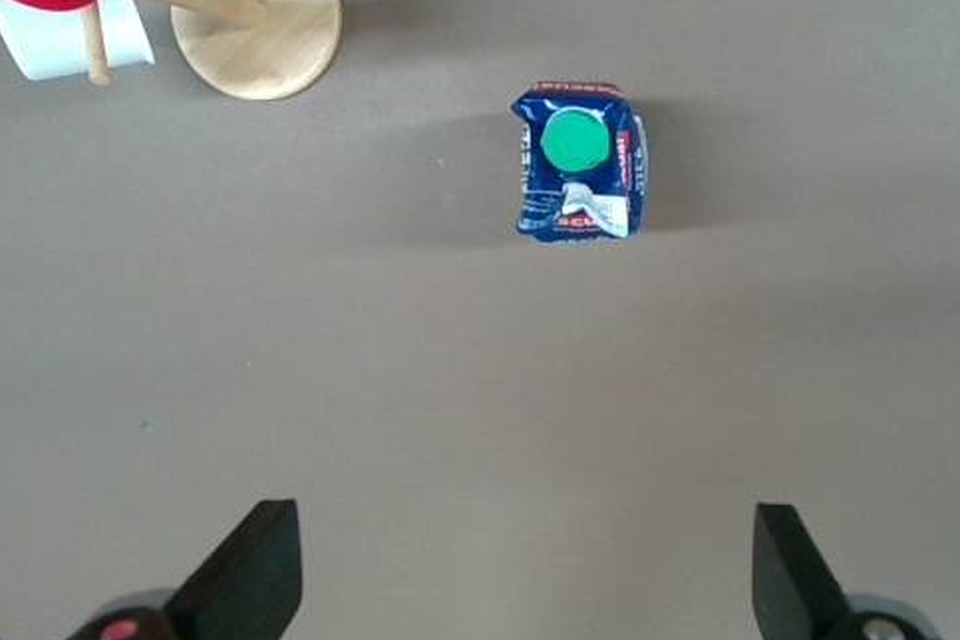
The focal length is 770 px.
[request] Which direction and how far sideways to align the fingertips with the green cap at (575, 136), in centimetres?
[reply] right 1.0 cm
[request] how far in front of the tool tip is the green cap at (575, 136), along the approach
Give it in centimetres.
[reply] approx. 24.0 cm
